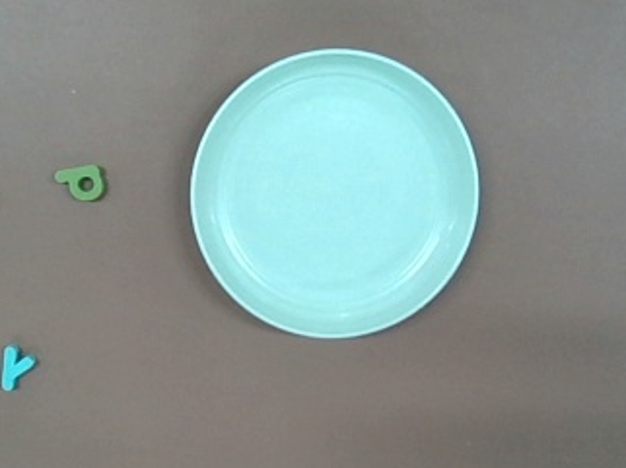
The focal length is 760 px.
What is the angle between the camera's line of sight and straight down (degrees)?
7°
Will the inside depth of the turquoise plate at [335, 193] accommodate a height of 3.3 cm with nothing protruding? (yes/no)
no
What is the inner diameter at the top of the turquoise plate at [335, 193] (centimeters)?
18.8 cm
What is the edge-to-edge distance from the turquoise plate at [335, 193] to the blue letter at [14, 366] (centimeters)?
15.5 cm
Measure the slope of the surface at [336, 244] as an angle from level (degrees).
1°
